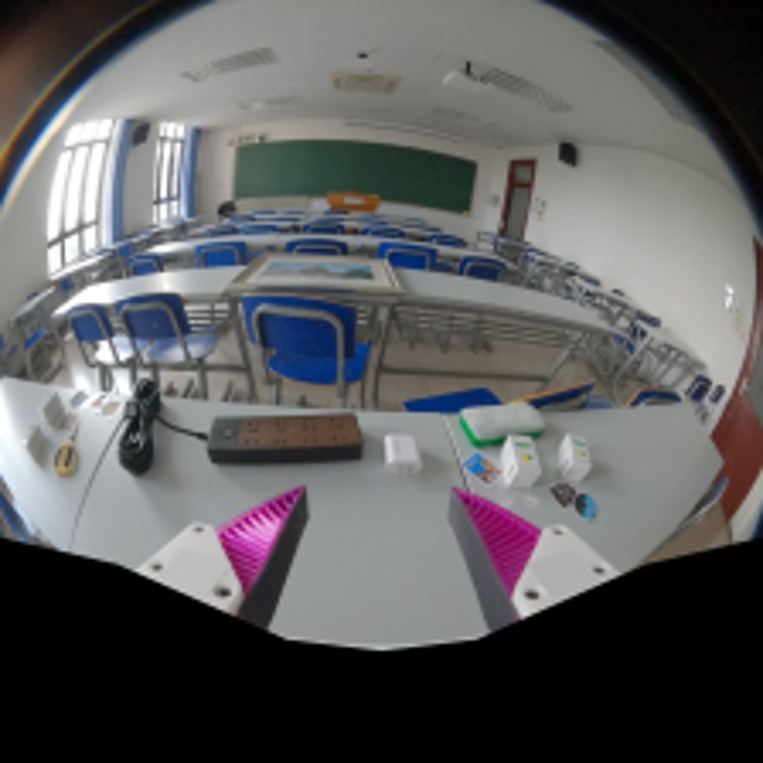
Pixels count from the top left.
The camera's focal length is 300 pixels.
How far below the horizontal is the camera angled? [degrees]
36°.
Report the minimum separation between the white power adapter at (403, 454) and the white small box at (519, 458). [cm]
13.3 centimeters.
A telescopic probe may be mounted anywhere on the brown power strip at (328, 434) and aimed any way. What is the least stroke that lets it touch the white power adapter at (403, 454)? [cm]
3.7 centimeters.
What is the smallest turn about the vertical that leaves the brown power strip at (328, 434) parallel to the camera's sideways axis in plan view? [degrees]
12°.
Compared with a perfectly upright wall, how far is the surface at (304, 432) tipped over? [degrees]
88°.
